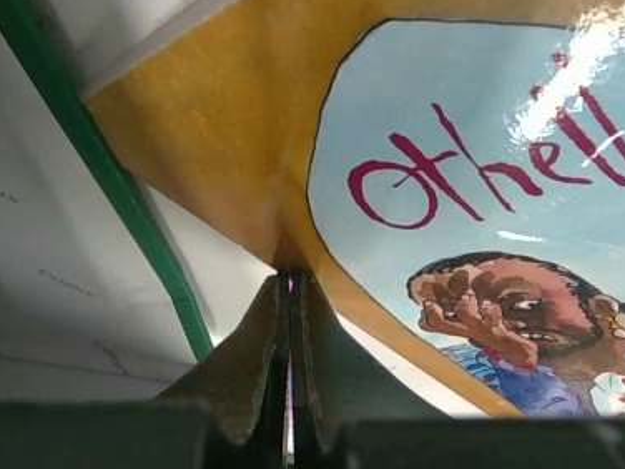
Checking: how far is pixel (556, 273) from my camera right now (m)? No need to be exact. Its depth is about 0.12 meters.
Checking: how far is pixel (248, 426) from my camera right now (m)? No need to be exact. Its depth is about 0.07 meters.
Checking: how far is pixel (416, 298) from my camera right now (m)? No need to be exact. Its depth is about 0.15 meters.
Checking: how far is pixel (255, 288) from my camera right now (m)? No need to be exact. Its depth is about 0.17 meters.
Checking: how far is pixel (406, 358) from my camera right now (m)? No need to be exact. Its depth is about 0.18 meters.
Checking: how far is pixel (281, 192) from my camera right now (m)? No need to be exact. Its depth is about 0.12 meters.
